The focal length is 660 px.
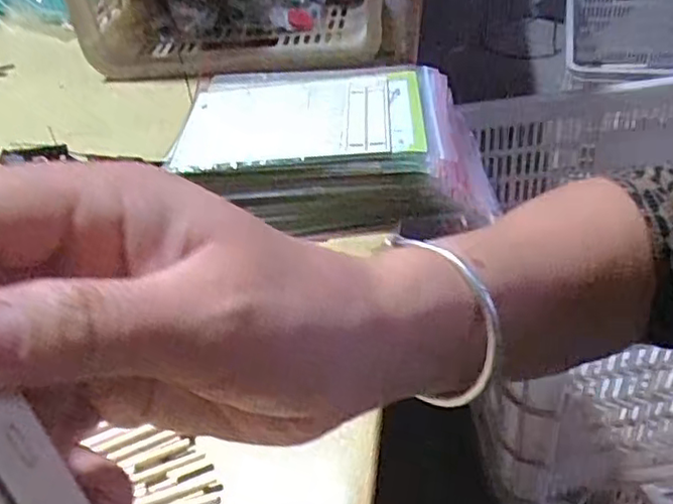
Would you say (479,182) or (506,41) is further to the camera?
(506,41)

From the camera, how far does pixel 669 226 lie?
305mm

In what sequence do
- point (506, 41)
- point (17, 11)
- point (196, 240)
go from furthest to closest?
point (506, 41), point (17, 11), point (196, 240)

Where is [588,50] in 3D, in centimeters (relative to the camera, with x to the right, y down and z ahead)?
(90.7, -72.3, 235.8)

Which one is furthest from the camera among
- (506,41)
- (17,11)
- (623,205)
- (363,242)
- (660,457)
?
(506,41)

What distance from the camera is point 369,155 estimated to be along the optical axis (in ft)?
1.72

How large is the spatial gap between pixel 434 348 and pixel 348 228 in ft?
1.12

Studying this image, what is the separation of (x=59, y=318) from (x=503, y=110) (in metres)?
0.81

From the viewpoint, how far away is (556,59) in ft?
8.22

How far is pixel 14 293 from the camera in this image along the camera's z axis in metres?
0.15

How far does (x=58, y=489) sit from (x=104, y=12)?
80.1 centimetres

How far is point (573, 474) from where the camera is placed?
751 mm

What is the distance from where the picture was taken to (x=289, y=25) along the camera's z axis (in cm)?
84.2

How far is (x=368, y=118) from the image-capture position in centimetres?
56.5

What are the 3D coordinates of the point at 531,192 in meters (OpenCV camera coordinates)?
(0.294, -0.091, 0.995)

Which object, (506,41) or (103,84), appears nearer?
(103,84)

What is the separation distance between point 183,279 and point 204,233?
0.02 meters

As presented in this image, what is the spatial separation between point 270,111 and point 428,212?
6.81 inches

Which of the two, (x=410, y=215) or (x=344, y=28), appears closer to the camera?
(x=410, y=215)

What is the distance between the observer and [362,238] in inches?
21.98

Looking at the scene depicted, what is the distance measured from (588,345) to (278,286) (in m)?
0.19

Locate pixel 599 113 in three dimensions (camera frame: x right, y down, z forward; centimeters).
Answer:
(36.3, -19.1, 90.4)

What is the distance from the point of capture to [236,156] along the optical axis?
0.62 metres
